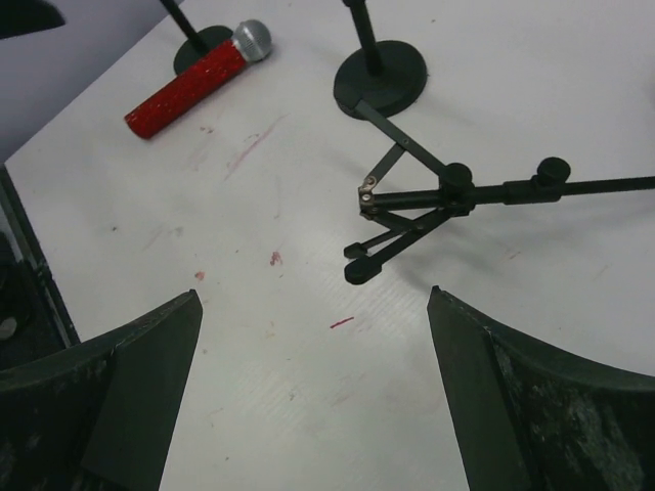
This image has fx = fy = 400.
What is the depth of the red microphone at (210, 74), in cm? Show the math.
Physical size ~ 22.9 cm
Endpoints: (136, 134), (267, 29)
Size in the image = sqrt((267 - 136)**2 + (134 - 29)**2) = 168 px
Distance = focal length * physical size / size in the image = 400 * 22.9 / 168 = 54.5 cm
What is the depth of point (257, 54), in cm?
54.2
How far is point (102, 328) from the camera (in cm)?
46.1
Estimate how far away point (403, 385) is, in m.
0.33
